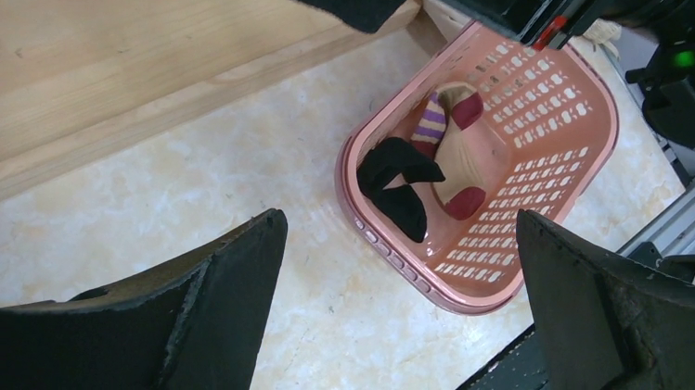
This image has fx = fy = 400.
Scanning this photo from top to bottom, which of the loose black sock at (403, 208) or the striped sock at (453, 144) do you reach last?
The loose black sock.

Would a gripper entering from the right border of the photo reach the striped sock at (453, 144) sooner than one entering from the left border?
Yes.

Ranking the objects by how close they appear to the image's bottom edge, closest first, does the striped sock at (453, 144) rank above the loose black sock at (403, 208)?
No.

